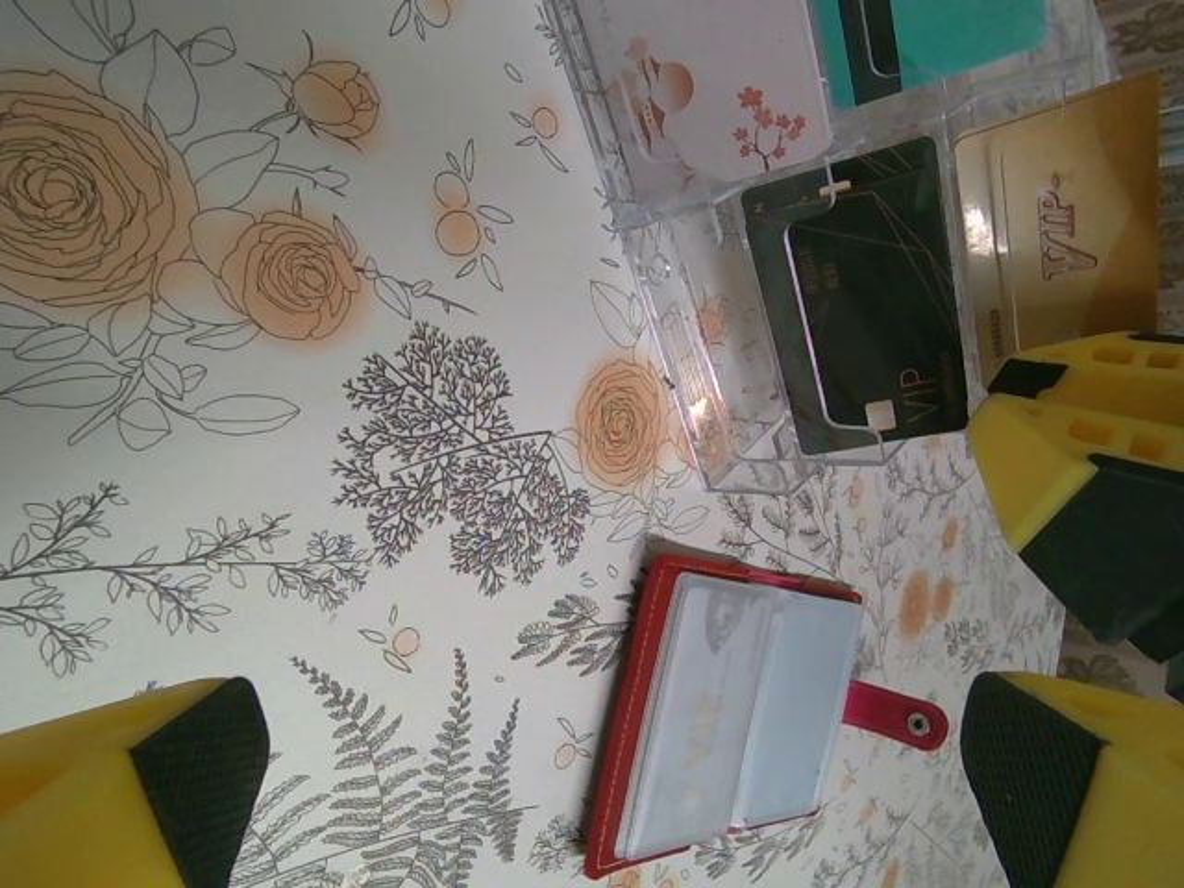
The width of the card located at column 848, row 245 is 5 cm.
